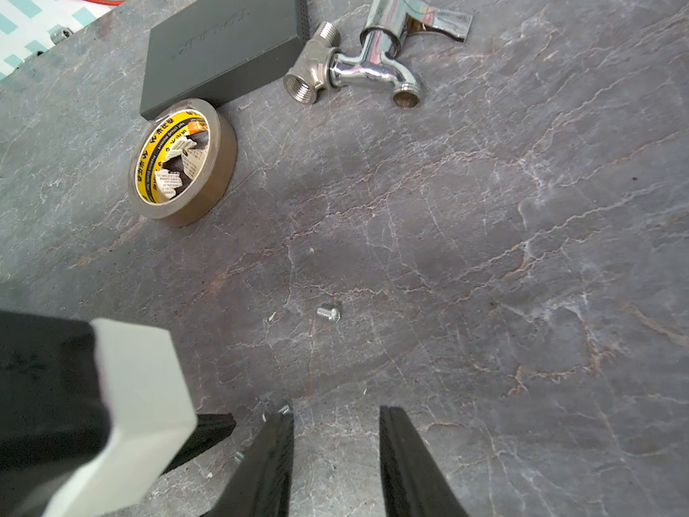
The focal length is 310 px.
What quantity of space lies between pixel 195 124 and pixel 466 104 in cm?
21.5

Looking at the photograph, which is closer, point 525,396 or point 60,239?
point 525,396

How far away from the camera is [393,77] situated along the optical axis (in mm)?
199

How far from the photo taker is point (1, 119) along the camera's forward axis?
18.10 inches

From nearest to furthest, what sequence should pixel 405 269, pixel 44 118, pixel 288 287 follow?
1. pixel 405 269
2. pixel 288 287
3. pixel 44 118

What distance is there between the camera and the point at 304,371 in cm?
18.7

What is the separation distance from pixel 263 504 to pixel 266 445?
1.2cm

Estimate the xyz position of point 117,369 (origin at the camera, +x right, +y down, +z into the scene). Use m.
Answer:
(-0.054, 0.025, 0.073)

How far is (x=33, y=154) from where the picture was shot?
391mm

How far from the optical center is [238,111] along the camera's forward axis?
269mm

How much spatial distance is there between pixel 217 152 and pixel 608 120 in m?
0.244

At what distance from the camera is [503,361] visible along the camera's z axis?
0.154 metres

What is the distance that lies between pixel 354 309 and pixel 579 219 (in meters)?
0.123

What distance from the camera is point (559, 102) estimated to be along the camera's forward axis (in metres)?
0.177

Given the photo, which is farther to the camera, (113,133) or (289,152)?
(113,133)

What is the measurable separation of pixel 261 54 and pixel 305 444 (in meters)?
0.258

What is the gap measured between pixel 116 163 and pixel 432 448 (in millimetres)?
367

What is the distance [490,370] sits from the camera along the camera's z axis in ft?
0.506

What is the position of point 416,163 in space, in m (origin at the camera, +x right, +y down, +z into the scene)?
(0.044, -0.056, 0.197)

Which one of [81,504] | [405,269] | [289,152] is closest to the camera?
[81,504]

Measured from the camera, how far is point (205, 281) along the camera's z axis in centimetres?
23.2

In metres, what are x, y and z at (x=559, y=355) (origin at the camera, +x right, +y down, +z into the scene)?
(0.098, 0.041, 0.147)
